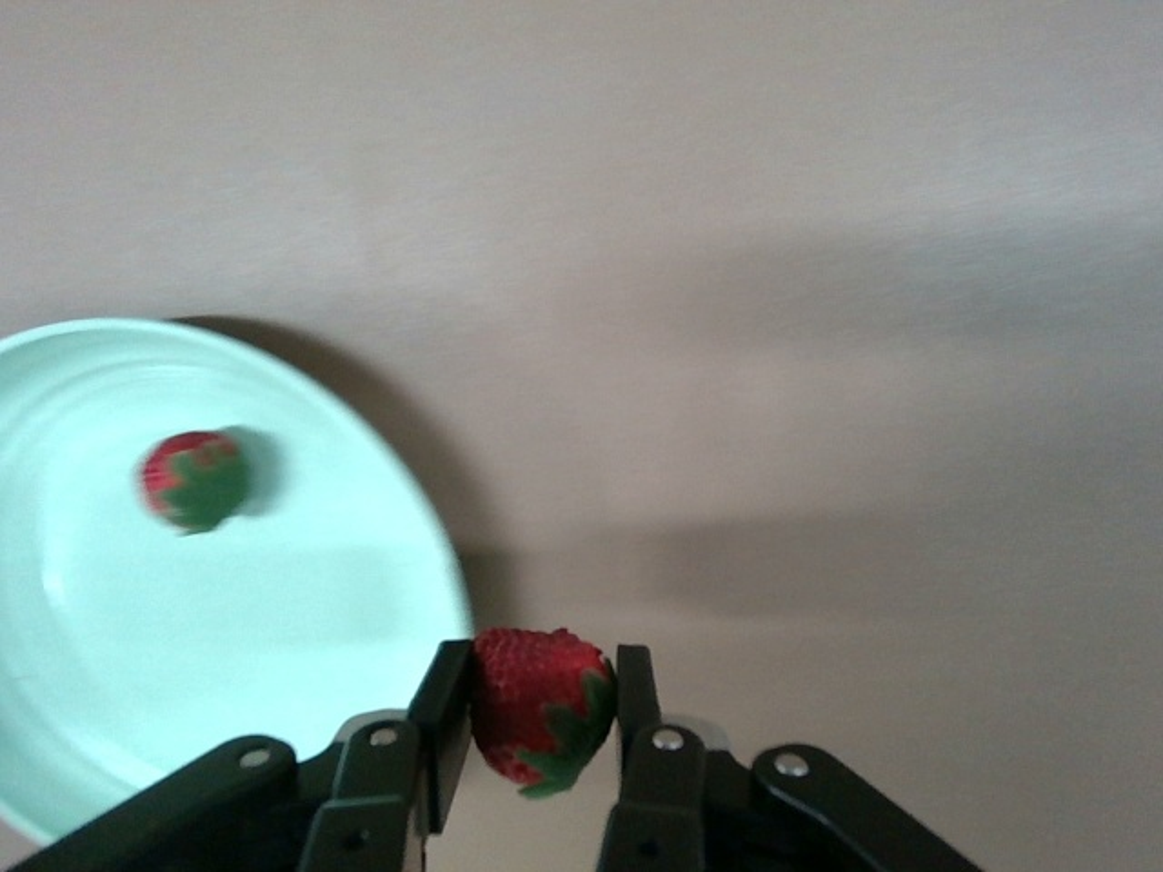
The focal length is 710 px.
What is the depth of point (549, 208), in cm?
20.7
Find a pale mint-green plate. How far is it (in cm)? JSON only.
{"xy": [155, 645], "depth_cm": 24.9}
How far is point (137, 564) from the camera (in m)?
0.24
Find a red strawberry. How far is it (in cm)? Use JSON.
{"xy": [542, 685], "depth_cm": 13.7}
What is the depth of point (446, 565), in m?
0.21
